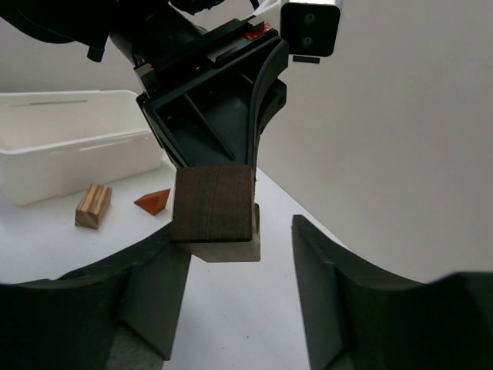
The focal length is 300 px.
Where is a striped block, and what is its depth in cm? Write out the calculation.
Position in the image: (93, 206)
Opposite edges: (83, 226), (102, 186)
Size in the image = √((102 - 83)² + (226 - 186)²) = 44 px
Real size ≈ 6.3 cm
Depth = focal length · real size / size in the image = 300 · 6.3 / 44 = 43.0 cm
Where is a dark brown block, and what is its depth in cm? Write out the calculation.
Position in the image: (214, 223)
Opposite edges: (173, 215), (254, 213)
Size in the image = √((254 - 173)² + (215 - 213)²) = 81 px
Real size ≈ 3.0 cm
Depth = focal length · real size / size in the image = 300 · 3.0 / 81 = 11.1 cm
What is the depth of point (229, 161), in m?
0.173
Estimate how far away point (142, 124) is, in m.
0.578
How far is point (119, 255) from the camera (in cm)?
9.4
